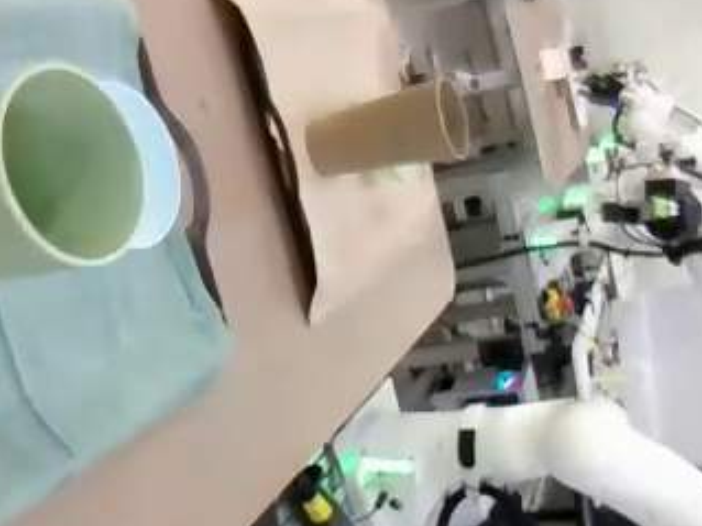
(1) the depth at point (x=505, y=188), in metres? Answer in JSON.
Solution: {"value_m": 2.504}
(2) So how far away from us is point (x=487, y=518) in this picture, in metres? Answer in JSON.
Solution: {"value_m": 2.506}
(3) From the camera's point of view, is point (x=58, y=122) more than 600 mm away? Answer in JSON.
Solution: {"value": false}
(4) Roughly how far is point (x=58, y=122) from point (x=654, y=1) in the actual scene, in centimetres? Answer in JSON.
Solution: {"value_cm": 483.9}
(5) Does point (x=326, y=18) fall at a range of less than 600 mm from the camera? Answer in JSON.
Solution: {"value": false}
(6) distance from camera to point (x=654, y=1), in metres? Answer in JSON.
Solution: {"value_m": 4.478}
